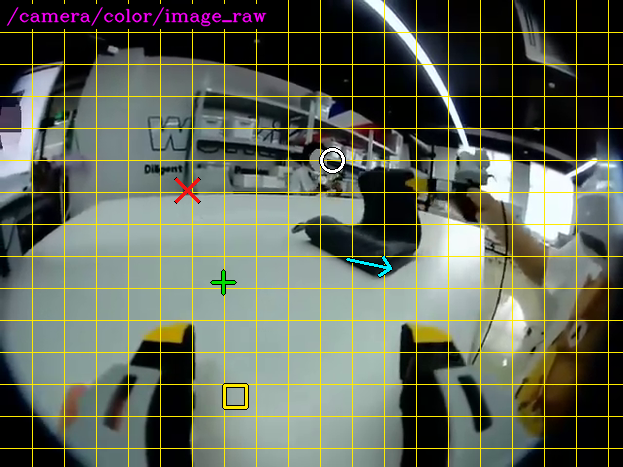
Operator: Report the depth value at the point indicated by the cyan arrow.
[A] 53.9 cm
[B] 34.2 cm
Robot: [B] 34.2 cm
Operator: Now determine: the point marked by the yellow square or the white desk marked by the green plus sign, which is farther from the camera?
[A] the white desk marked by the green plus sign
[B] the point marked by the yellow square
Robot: [A] the white desk marked by the green plus sign
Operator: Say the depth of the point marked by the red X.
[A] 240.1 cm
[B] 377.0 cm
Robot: [A] 240.1 cm
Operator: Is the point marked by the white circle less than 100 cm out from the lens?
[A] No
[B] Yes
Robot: [A] No
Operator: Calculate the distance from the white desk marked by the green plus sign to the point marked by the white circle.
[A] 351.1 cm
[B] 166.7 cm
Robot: [A] 351.1 cm
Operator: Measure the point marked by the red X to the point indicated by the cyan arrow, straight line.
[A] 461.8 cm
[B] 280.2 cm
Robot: [B] 280.2 cm
